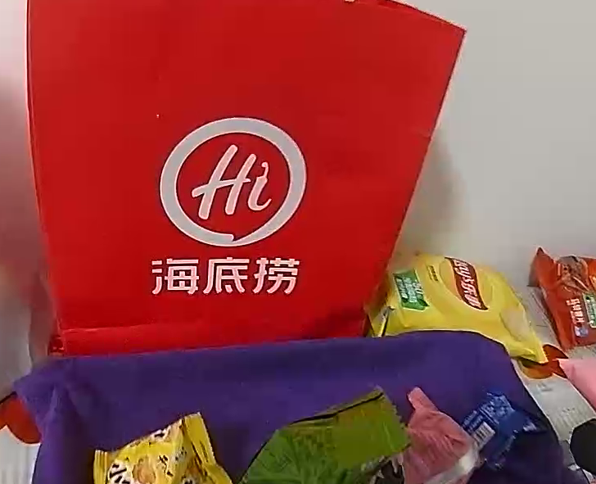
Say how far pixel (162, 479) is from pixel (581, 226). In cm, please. Somewhere around 56.9 cm.
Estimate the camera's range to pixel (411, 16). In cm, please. Around 25.2 cm.
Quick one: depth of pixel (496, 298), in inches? It's 18.1 in away.
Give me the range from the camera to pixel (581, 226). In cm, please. It's roughly 57.2 cm from the lens.
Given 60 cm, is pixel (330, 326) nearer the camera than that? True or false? True
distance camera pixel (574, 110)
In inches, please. The camera is 18.5 in from pixel (574, 110).
